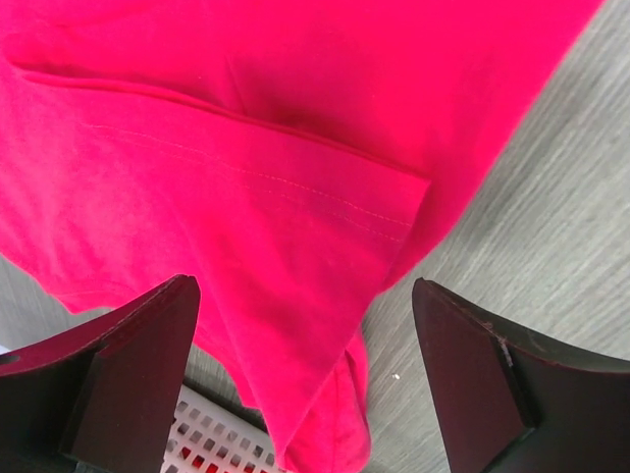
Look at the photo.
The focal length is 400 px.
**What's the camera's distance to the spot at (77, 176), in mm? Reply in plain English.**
The z-distance from the camera to the spot at (77, 176) is 214 mm.

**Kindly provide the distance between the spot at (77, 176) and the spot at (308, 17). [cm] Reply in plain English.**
The distance of the spot at (77, 176) from the spot at (308, 17) is about 15.8 cm.

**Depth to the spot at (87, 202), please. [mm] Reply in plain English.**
The spot at (87, 202) sits 223 mm from the camera.

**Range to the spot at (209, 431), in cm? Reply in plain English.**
The distance from the camera to the spot at (209, 431) is 27.6 cm.

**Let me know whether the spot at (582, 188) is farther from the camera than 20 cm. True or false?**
False

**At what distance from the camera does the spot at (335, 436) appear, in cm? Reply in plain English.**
In this image, the depth of the spot at (335, 436) is roughly 19.4 cm.

